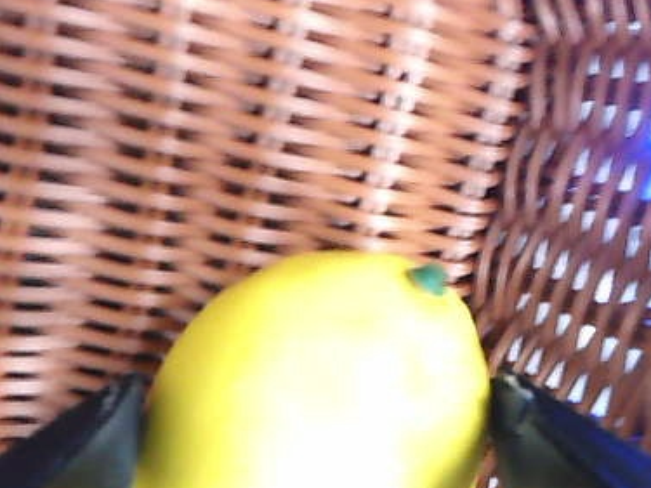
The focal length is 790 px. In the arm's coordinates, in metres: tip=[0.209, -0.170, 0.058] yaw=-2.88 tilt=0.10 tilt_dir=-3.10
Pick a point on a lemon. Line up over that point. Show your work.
Lemon: pixel (306, 447)
Spot straight below the gripper: (323, 426)
Error right in the image ≈ -0.003 m
Error up in the image ≈ 0.003 m
Image right, in the arm's axes = (cos(yaw), sin(yaw)) = (cos(-2.88), sin(-2.88)) = (-0.966, -0.259)
Image up, in the arm's axes = (-sin(yaw), cos(yaw)) = (0.259, -0.966)
Move = error right × image right + error up × image up = -0.003 × (-0.966, -0.259) + 0.003 × (0.259, -0.966) = (0.004, -0.002) m
New position = tip + move = (0.209, -0.170) + (0.004, -0.002) = (0.213, -0.172) m
Distance to move = √(0.004² + (-0.002)²) = 0.004 m
Lined up already (within 0.02 m)? 0.004 < 0.02, so yes
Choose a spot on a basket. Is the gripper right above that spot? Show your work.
Basket: pixel (11, 117)
Spot straight below the gripper: (323, 426)
Error right in the image ≈ -0.051 m
Error up in the image ≈ 0.042 m
Image right, in the arm's axes = (cos(yaw), sin(yaw)) = (cos(-2.88), sin(-2.88)) = (-0.966, -0.259)
Image up, in the arm's axes = (-sin(yaw), cos(yaw)) = (0.259, -0.966)
Move = error right × image right + error up × image up = -0.051 × (-0.966, -0.259) + 0.042 × (0.259, -0.966) = (0.060, -0.027) m
New position = tip + move = (0.209, -0.170) + (0.060, -0.027) = (0.269, -0.197) m
Distance to move = √(0.060² + (-0.027)²) = 0.066 m
Lined up (within 0.02 m)? 0.066 ≥ 0.02, so no
